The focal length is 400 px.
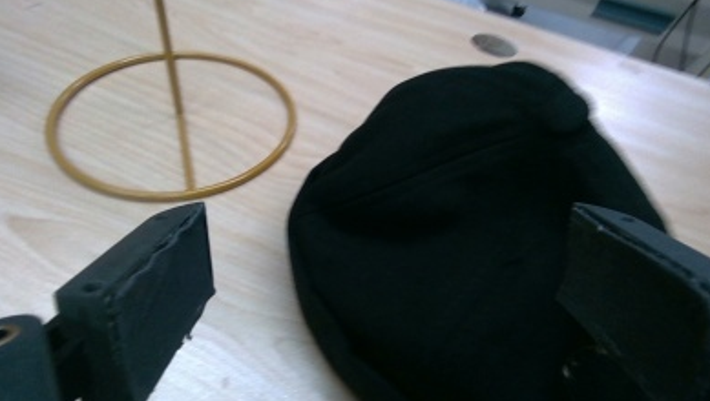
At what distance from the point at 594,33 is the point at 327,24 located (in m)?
1.186

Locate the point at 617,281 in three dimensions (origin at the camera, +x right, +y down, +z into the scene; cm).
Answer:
(5.0, 1.5, 7.6)

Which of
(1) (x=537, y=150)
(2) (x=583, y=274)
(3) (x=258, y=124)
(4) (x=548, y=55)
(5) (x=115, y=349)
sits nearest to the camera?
(5) (x=115, y=349)

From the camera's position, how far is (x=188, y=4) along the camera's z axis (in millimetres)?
379

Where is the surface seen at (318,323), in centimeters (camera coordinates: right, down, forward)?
(-1.6, 5.5, 17.8)

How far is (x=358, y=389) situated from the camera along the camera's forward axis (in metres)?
0.166

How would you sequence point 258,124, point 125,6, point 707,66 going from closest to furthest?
1. point 258,124
2. point 125,6
3. point 707,66

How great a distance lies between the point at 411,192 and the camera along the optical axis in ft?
0.516

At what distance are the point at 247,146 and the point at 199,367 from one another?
0.465 feet

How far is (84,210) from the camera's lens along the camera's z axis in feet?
0.690

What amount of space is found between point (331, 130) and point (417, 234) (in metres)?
0.146

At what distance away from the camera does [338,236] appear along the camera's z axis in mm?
177

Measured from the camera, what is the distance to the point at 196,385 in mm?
164

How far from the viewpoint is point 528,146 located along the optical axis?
5.77 inches

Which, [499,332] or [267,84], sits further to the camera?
[267,84]

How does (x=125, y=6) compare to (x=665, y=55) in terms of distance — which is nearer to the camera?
(x=125, y=6)

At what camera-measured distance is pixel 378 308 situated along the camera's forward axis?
0.162m

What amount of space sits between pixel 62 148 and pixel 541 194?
0.264 m

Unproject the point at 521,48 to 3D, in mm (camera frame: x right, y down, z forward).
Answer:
(178, -164, 423)

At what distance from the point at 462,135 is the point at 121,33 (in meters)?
0.318

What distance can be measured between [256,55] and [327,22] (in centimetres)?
10.1

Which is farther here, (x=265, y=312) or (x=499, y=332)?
(x=265, y=312)

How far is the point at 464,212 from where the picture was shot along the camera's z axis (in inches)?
6.16
